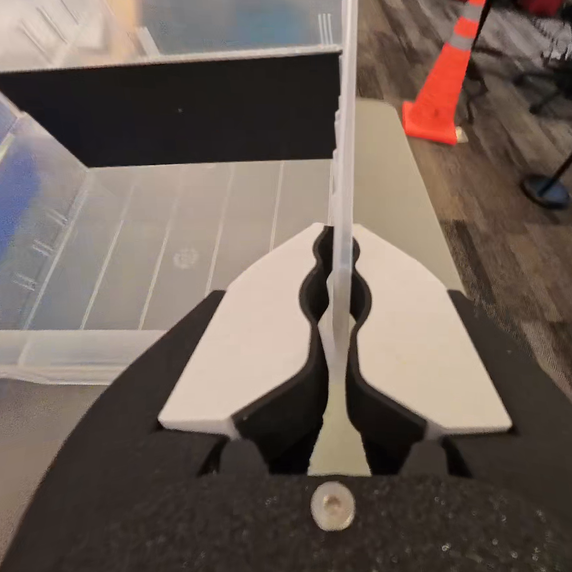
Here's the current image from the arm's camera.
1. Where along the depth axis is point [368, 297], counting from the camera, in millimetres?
91 millimetres
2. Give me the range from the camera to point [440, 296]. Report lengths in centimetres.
8.8 centimetres
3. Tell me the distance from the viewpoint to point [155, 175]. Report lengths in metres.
0.260 metres
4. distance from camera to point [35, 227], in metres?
0.243 metres
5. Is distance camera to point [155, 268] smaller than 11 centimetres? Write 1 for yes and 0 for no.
0
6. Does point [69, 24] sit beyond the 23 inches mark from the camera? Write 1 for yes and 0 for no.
0
